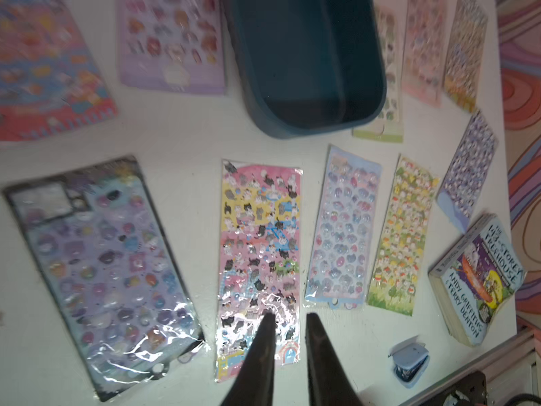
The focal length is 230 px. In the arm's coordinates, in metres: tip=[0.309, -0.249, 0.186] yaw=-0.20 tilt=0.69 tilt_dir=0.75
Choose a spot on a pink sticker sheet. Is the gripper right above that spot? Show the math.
Pink sticker sheet: at (262, 200)
Where the gripper would land: (222, 260)
Gap right in the picture ≈ 0.044 m
Gap up in the picture ≈ 0.062 m
Picture right, in the arm's axes = (cos(yaw), sin(yaw)) = (cos(-0.20), sin(-0.20)) = (0.980, -0.199)
Picture up, in the arm's axes = (-sin(yaw), cos(yaw)) = (0.199, 0.980)
Move = gap right × picture right + gap up × picture up = 0.044 × (0.980, -0.199) + 0.062 × (0.199, 0.980) = (0.055, 0.052) m
Target = tip + move = (0.309, -0.249) + (0.055, 0.052) = (0.364, -0.197) m
Distance to move = √(0.055² + 0.052²) = 0.076 m
Lined up (within 0.02 m)? 0.076 ≥ 0.02, so no
